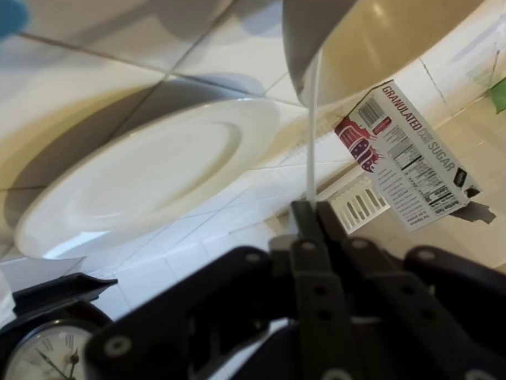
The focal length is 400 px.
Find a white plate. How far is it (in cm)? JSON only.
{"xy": [166, 166], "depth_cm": 32.0}
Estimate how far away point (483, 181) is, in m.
1.191
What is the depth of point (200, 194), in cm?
40.1
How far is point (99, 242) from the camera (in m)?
0.353
